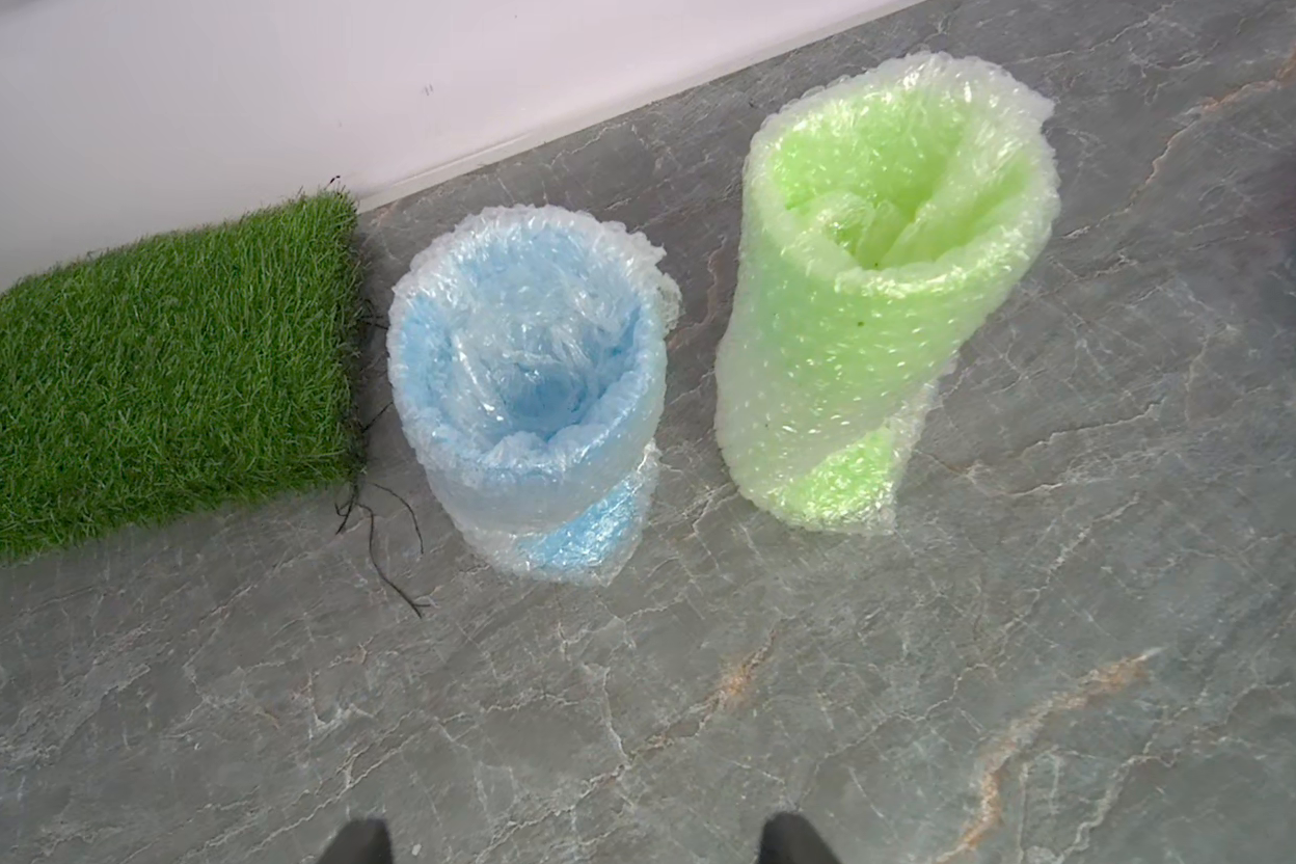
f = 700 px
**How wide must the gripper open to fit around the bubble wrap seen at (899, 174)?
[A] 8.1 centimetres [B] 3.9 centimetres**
A

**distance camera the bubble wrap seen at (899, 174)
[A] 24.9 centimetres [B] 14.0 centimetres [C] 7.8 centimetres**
A

